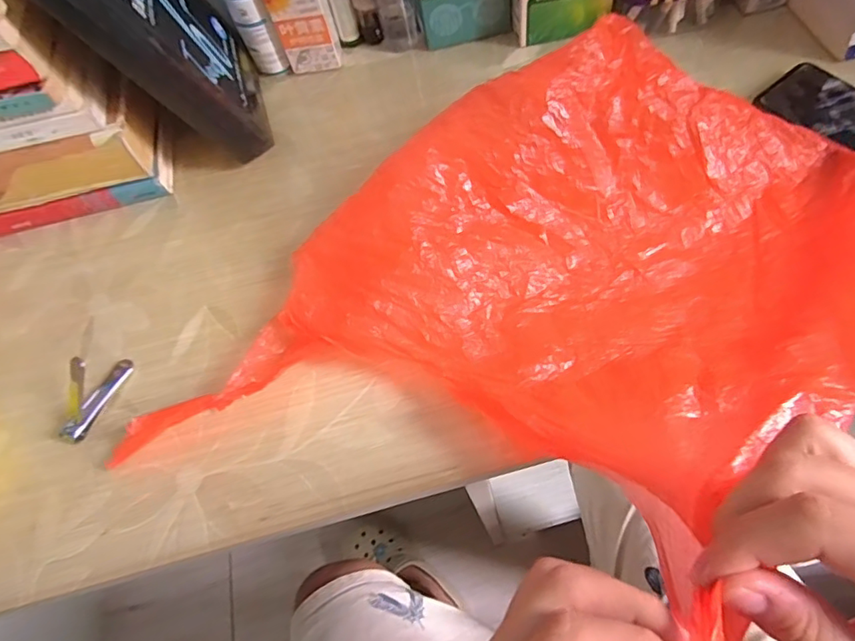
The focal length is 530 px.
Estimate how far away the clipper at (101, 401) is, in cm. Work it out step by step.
Endpoints: (127, 359), (67, 441)
Real size ≈ 6.5 cm
Size in the image = √((127 − 67)² + (441 − 359)²) = 102 px
Distance = focal length × real size / size in the image = 530 × 6.5 / 102 = 33.8 cm
